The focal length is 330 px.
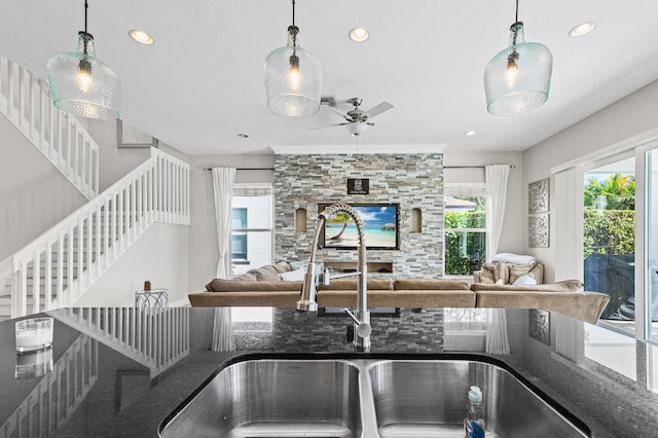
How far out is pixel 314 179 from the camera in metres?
5.71

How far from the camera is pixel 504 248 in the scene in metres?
5.83

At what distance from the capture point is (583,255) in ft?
14.1

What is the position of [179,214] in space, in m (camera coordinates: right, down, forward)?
(-2.54, -0.08, 5.68)

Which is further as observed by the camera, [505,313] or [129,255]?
[129,255]

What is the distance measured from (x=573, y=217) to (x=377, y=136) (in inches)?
111

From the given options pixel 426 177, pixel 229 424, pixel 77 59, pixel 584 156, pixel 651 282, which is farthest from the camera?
pixel 426 177

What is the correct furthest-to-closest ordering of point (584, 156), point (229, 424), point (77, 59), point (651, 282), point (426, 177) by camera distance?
point (426, 177) > point (584, 156) > point (651, 282) > point (77, 59) > point (229, 424)

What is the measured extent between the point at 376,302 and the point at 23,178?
4.75m

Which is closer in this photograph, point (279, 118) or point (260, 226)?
point (279, 118)

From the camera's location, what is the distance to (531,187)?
18.3 ft

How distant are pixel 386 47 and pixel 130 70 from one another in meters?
2.23

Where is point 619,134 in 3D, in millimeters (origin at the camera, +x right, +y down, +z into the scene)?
(3141, -917, 3619)

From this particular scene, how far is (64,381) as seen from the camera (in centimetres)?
72

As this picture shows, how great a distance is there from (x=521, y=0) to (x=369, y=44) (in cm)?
101

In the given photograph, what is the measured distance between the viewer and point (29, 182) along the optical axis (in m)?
4.37

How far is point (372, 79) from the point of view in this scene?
3145mm

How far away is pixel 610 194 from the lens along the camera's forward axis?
12.7 ft

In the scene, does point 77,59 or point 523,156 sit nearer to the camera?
point 77,59

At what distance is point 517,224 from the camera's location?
5.85 meters

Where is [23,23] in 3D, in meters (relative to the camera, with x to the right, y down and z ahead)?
(-2.13, -1.36, 2.33)

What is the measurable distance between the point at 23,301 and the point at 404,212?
192 inches

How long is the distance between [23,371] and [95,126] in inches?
238
